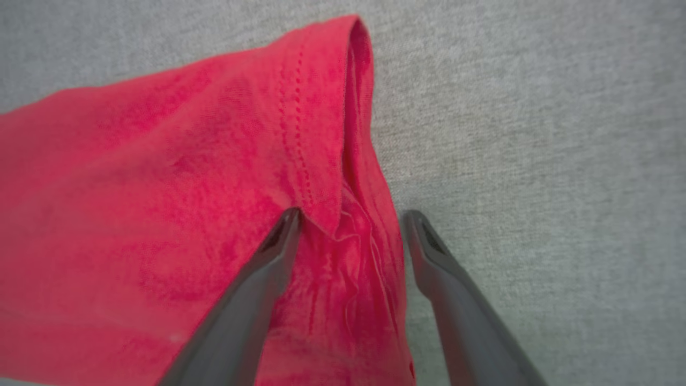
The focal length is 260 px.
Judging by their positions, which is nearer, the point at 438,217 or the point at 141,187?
the point at 438,217

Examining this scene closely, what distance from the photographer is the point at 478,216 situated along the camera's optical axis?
9.0 centimetres

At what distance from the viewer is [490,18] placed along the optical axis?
3.14 inches

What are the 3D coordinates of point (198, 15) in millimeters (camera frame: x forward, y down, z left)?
(101, -70, 57)

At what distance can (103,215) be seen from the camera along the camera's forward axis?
0.404ft

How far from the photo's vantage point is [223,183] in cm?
10.9

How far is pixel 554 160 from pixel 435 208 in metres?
0.040

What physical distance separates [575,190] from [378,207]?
0.064 meters

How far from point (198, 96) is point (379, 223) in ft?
0.274

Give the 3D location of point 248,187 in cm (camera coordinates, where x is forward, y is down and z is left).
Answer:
(10.6, -0.1, 3.8)

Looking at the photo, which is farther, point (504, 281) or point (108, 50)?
point (108, 50)

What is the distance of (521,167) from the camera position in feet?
0.277

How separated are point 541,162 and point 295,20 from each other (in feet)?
0.317

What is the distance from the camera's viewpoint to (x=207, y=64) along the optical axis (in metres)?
0.099

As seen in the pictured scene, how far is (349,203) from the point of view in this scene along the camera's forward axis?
9.5cm

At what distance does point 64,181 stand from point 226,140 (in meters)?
0.093

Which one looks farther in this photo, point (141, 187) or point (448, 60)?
point (141, 187)

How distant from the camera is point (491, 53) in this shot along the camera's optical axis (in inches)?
3.19

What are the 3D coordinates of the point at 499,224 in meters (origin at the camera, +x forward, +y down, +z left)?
(0.089, 0.011, -0.054)

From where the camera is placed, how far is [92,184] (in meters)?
0.120

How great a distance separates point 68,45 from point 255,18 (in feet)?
0.337
